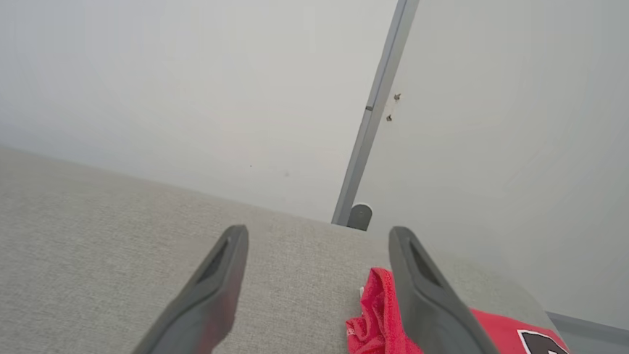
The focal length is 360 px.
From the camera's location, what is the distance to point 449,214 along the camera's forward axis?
754 mm

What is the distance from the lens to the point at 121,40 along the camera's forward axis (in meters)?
0.53

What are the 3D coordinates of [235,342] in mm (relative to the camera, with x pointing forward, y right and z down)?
(265, -59, 123)

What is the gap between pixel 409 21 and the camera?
516 millimetres

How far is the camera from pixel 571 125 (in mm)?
637

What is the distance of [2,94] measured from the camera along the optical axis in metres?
0.59

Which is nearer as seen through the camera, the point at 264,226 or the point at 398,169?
the point at 264,226

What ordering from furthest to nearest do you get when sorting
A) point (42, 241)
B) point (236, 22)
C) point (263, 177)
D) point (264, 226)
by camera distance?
point (263, 177) → point (236, 22) → point (264, 226) → point (42, 241)

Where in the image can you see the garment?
(511, 350)

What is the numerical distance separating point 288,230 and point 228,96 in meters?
0.27

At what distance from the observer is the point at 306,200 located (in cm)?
65.4

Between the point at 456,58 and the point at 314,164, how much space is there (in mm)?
296

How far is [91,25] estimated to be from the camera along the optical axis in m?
0.53

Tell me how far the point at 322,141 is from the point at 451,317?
1.715 ft

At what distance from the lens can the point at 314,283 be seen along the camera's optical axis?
1.109ft

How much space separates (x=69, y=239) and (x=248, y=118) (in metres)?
0.33

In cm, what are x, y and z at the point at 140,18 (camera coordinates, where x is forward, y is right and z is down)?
(51.3, -25.4, -23.1)

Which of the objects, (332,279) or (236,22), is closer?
(332,279)
